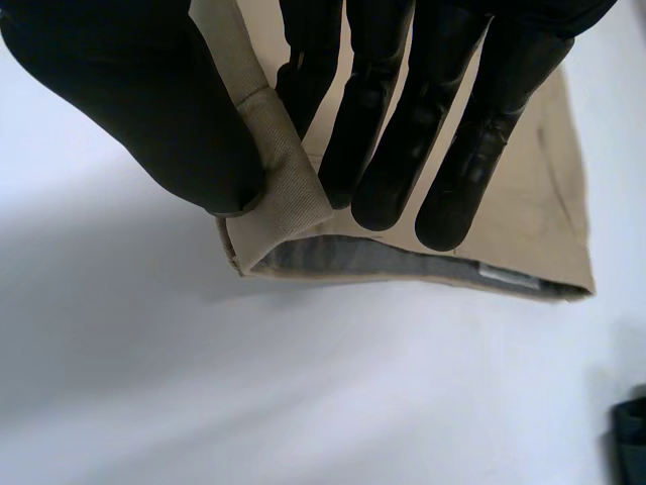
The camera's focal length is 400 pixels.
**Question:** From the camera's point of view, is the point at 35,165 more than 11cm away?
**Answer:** yes

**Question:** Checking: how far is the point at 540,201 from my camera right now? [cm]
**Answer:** 35.9cm

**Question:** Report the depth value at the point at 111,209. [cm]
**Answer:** 18.7cm

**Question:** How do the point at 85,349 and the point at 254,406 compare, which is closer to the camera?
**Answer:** the point at 85,349

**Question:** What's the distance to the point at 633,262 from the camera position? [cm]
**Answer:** 42.7cm

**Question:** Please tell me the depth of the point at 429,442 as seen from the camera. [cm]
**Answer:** 24.7cm

